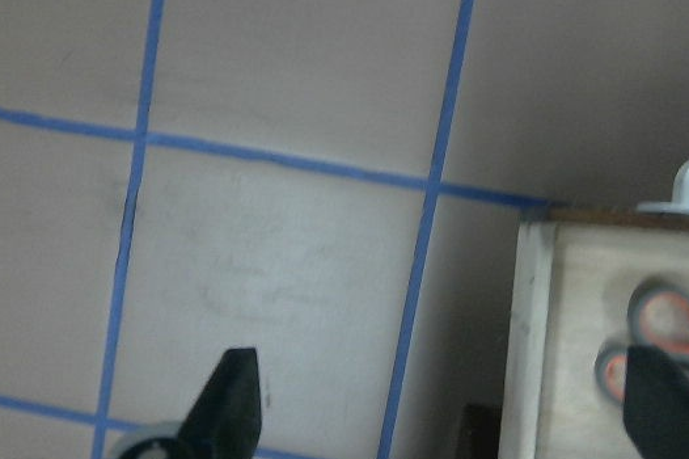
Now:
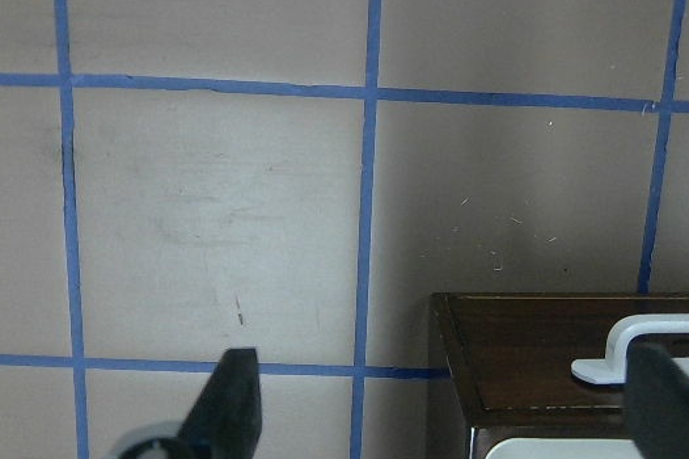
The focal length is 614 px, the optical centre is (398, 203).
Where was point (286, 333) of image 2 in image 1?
[312, 423]
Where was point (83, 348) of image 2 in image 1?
[108, 406]
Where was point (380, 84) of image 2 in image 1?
[444, 178]
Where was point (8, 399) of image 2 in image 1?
[24, 445]
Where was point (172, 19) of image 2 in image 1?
[251, 92]
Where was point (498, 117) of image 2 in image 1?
hidden
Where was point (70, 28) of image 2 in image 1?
[153, 89]
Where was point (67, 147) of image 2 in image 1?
[129, 202]
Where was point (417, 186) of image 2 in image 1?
[468, 289]
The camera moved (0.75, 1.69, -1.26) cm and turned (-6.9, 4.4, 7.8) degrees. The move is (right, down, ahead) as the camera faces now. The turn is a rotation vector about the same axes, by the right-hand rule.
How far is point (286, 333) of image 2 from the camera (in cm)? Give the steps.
Match in image 1: (312, 423)
Lens distortion: small
Corrected for the turn = (312, 423) rotated by (6.9, -4.4, -7.8) degrees = (293, 357)
Disparity in y = 357 − 333 = 24 px
Pixels from centre = 357 − 203 = 154 px
Depth = (focal length × move down − pixels from centre × move ahead) / disparity = (614 × 1.69 − 154 × (-1.26)) / 24 = (1037.66 − (-194.04)) / 24 = 1231.7 / 24 = 51.3 cm
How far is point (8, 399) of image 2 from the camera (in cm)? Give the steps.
Match in image 1: (24, 445)
Lens distortion: small
Corrected for the turn = (24, 445) rotated by (6.9, -4.4, -7.8) degrees = (7, 424)
Disparity in y = 424 − 399 = 25 px
Pixels from centre = 424 − 203 = 221 px
Depth = (focal length × move down − pixels from centre × move ahead) / disparity = (614 × 1.69 − 221 × (-1.26)) / 25 = (1037.66 − (-278.46)) / 25 = 1316.12 / 25 = 52.6 cm
